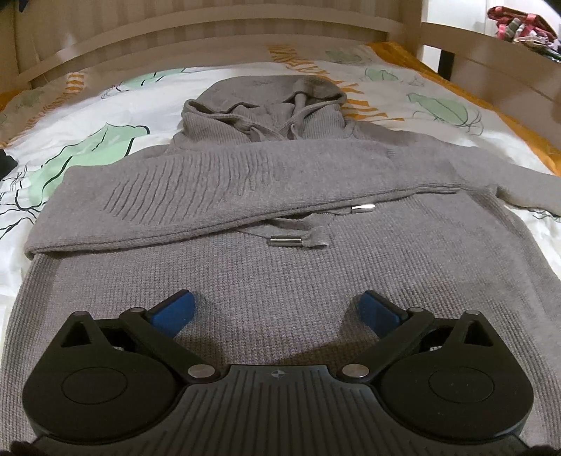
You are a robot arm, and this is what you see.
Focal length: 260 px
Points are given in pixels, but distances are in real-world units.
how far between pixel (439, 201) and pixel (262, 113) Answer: 8.8 inches
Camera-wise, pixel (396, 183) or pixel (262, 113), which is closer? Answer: Pixel (396, 183)
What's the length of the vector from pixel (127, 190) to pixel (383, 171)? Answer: 8.5 inches
